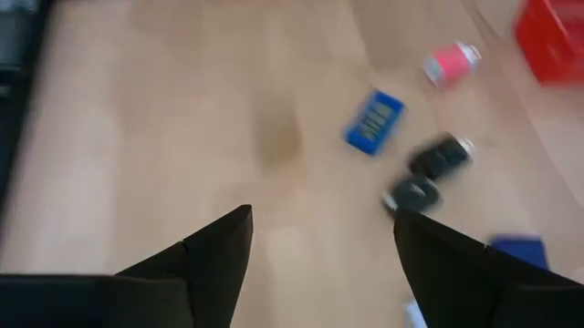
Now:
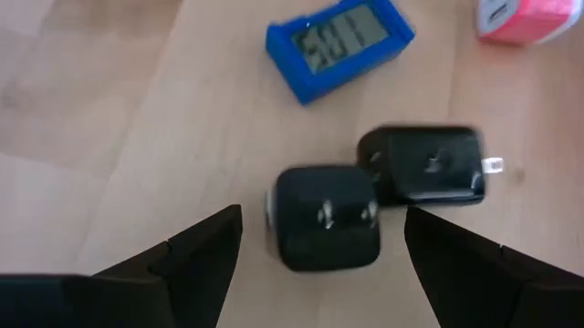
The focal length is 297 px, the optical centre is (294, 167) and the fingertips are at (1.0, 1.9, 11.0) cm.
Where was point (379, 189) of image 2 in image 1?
[426, 176]
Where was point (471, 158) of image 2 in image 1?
[456, 150]
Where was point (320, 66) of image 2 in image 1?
[374, 137]
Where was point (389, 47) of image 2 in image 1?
[395, 115]
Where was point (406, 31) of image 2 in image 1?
[400, 105]
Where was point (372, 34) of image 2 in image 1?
[385, 112]
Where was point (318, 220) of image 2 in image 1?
[418, 194]
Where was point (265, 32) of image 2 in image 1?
[340, 132]
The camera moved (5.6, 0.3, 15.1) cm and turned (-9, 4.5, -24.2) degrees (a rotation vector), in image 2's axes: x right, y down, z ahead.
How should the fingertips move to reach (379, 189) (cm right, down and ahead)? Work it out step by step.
Same point in image 1: (426, 176)
Lens distortion: small, but there's too little parallax to triangulate reliably
Estimated depth ≈ 11.1 cm
Right of the camera = (x - centre x) · depth / focal length = (379 - 294) · 11.1 / 297 = 3.2 cm
Down from the camera = (y - centre y) · depth / focal length = (189 - 167) · 11.1 / 297 = 0.8 cm
Offset = (right, down, depth) - fingertips = (3.2, 0.8, 11.1) - (1.0, 1.9, 11.0) = (2.2, -1.1, 0.1) cm
Between the fingers? maybe
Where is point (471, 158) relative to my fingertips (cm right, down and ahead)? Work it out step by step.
Same point in image 1: (456, 150)
Lens distortion: small
Without the rotation = (456, 150) rotated by (9, -4.5, 24.2) degrees = (431, 167)
Disparity in x = 431 - 471 = -40 px
Pixels from centre = 431 - 294 = 137 px
Depth = (focal length · move right - pixels from centre · move ahead) / disparity = (297 · 5.6 - 137 · 15.1) / (-40) = (1663.2 - 2068.7) / (-40) = -405.5 / (-40) = 10.1 cm
Right of the camera = (x - centre x) · depth / focal length = (471 - 294) · 10.1 / 297 = 6.0 cm
Down from the camera = (y - centre y) · depth / focal length = (158 - 167) · 10.1 / 297 = -0.3 cm
Offset = (right, down, depth) - fingertips = (6.0, -0.3, 10.1) - (1.0, 1.9, 11.0) = (5.0, -2.2, -0.9) cm
Between the fingers? no
